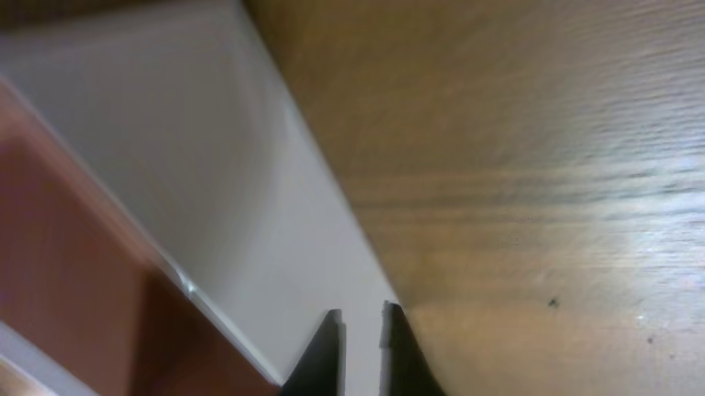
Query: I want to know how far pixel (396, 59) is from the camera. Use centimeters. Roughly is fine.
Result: I'd say 14 centimeters.
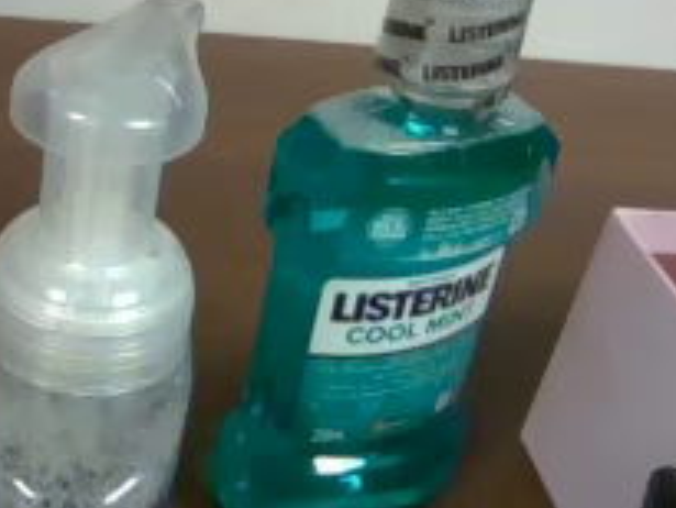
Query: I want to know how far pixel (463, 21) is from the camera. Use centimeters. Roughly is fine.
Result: I'd say 24 centimeters.
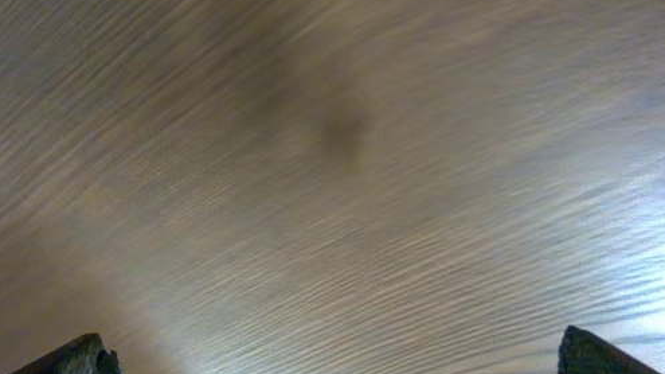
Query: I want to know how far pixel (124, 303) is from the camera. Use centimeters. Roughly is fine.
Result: I'd say 20 centimeters.
